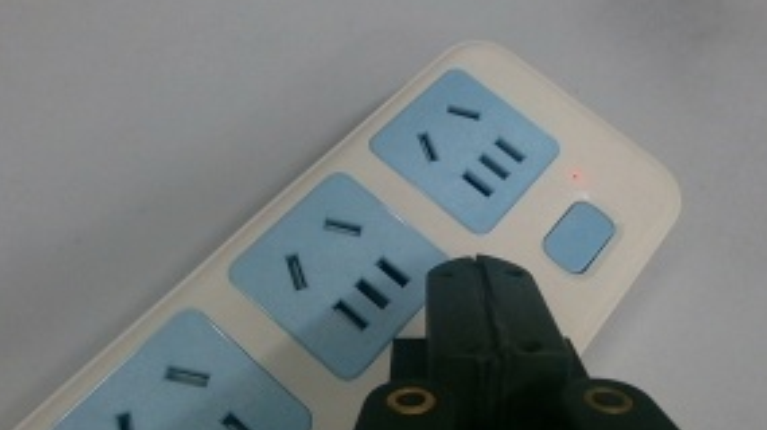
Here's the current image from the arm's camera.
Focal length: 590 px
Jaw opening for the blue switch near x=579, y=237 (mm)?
Something like 11mm.
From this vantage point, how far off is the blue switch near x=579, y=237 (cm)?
Maybe 13.2cm.
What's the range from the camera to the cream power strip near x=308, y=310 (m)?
About 0.115m.
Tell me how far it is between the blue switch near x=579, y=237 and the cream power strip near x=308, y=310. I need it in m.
About 0.062m, straight-line.
